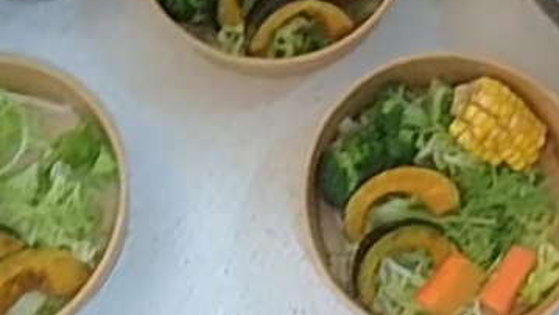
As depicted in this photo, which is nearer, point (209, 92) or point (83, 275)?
point (83, 275)

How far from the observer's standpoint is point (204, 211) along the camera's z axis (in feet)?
2.017

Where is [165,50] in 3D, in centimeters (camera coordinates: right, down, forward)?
(-7.7, -7.3, 65.7)

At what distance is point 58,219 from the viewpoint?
1.907 ft

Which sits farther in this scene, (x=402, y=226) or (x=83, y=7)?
(x=83, y=7)

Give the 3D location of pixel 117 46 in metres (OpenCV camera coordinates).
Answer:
(-0.109, -0.076, 0.655)

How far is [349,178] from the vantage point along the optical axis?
0.570 meters

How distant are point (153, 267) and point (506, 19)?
28.5 centimetres

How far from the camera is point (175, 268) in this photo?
60.0cm

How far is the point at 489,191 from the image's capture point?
559 millimetres

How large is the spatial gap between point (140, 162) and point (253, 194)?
0.246 feet

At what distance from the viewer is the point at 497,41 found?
0.641 meters

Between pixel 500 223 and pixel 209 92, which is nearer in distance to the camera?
pixel 500 223

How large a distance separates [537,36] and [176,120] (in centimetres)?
24.9

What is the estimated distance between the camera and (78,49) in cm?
64.8

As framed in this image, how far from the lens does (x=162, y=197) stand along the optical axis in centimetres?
61.7

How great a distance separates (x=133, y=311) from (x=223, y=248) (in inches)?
2.59

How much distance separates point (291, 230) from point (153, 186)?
0.093 m

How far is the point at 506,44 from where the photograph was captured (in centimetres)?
63.9

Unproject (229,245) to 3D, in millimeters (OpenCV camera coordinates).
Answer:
(-31, 55, 605)

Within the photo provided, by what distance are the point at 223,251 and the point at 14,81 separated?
6.77 inches
